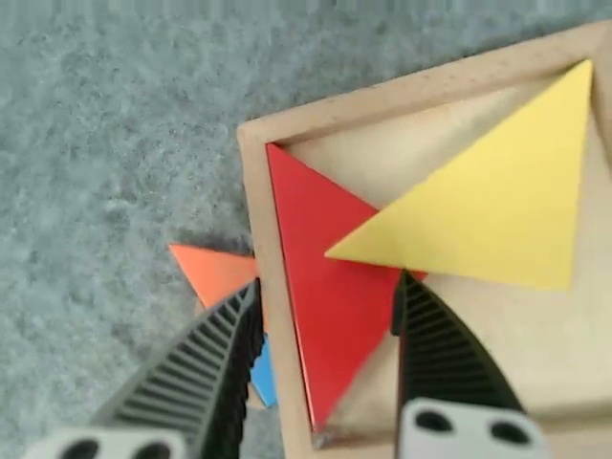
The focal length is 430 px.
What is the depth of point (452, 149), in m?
0.148
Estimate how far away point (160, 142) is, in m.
0.178
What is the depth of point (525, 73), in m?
0.139
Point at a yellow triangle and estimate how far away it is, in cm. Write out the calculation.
Pixel: (497, 211)
Edges: (456, 156), (554, 289)
Size in pixels = sqrt((554 - 456)**2 + (289 - 156)**2) = 165 px
Actual size ~ 5.1 cm
Distance = focal length * actual size / size in pixels = 430 * 5.1 / 165 = 13.3 cm
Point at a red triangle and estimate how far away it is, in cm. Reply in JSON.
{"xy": [325, 306], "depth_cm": 14.7}
